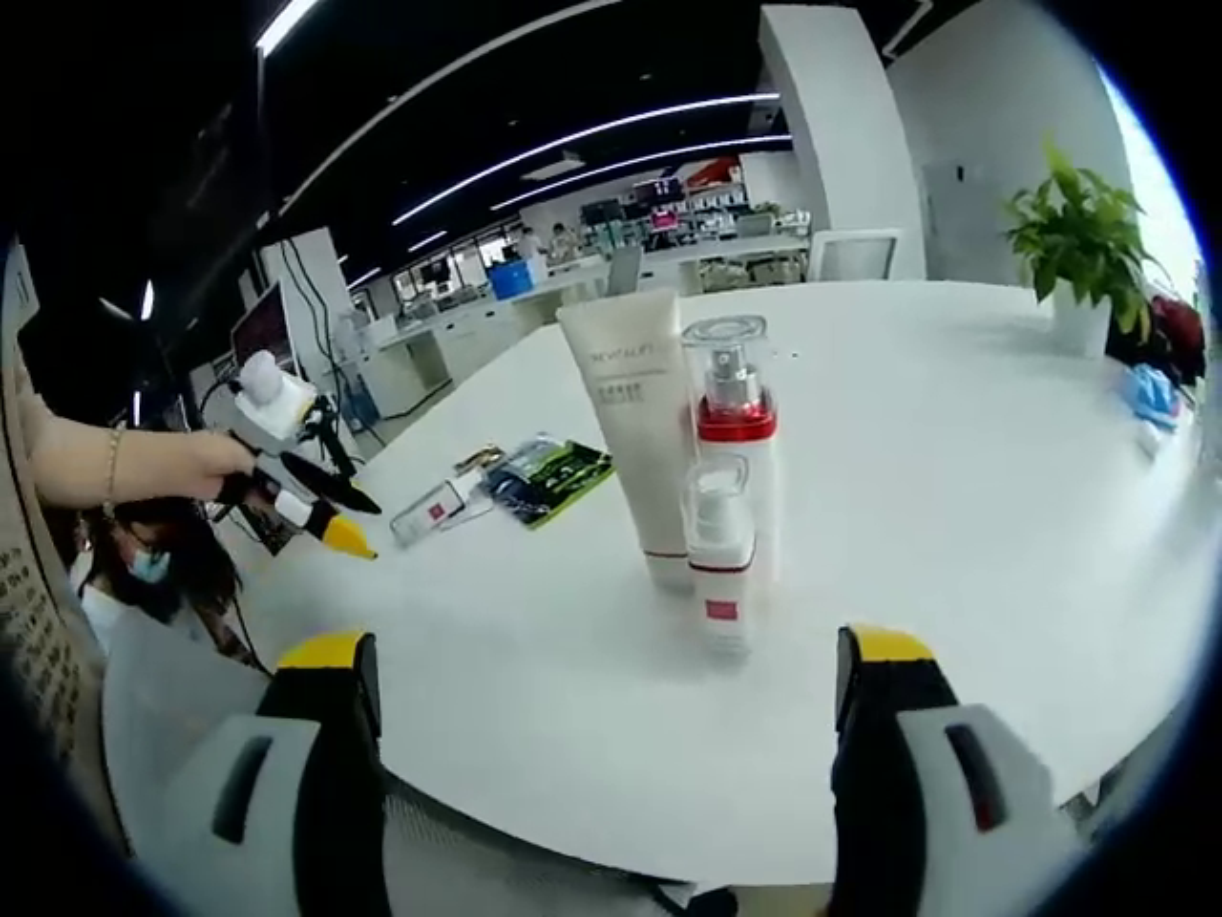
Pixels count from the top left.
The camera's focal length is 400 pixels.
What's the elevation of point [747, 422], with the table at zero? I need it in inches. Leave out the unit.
4.9
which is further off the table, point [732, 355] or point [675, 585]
point [732, 355]
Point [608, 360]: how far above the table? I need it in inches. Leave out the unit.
6.2
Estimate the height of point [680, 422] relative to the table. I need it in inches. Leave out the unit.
4.8
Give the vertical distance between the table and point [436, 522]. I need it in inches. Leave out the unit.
0.0
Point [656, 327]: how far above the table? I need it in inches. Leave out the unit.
6.7
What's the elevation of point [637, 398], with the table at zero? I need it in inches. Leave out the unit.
5.4
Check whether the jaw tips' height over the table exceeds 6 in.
No.
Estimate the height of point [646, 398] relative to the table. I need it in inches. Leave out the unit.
5.3
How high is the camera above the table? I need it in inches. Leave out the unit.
8.4
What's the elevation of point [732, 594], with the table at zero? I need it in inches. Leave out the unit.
2.5
